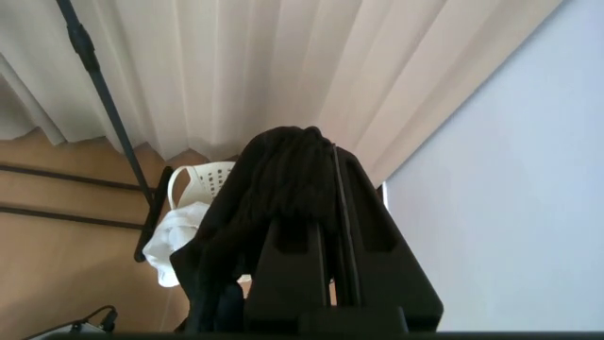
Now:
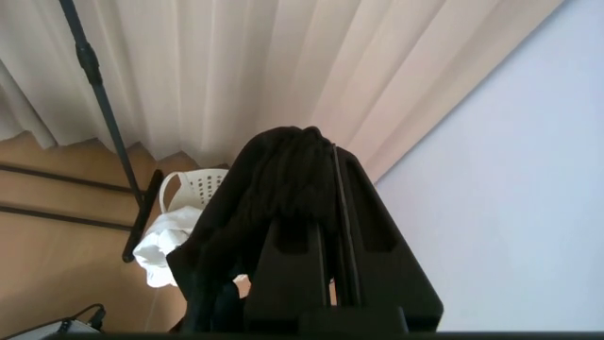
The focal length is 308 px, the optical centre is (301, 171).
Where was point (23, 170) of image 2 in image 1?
[32, 171]
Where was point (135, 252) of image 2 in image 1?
[145, 251]
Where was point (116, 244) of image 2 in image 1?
[127, 243]
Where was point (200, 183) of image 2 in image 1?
[210, 178]
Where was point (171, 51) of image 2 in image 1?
[173, 38]
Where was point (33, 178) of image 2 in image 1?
[42, 179]
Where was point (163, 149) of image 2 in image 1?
[171, 148]
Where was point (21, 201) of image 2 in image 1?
[30, 203]
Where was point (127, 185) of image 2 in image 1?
[136, 183]
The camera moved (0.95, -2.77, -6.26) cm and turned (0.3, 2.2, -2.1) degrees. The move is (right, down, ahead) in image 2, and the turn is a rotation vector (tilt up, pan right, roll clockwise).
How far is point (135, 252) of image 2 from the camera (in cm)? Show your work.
Same point in image 1: (145, 251)
Lens distortion: small
With the camera's turn undone = (145, 251) rotated by (-0.3, -2.2, 2.1) degrees = (127, 248)
Shift in x = 127 - 135 = -8 px, too small to triangulate
Depth by eye: about 90.6 cm
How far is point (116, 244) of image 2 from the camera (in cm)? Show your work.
Same point in image 1: (127, 243)
Lens distortion: small
With the camera's turn undone = (127, 243) rotated by (-0.3, -2.2, 2.1) degrees = (108, 240)
Shift in x = 108 - 116 = -8 px, too small to triangulate
Depth by eye: about 120.5 cm
